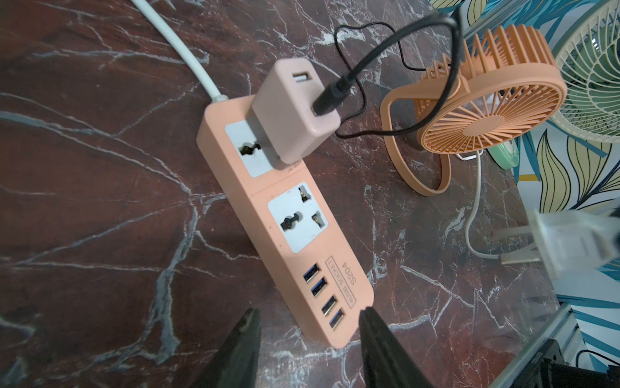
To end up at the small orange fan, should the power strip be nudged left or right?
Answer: Right.
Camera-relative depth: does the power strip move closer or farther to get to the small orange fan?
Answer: Farther.
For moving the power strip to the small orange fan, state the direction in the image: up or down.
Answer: Up.
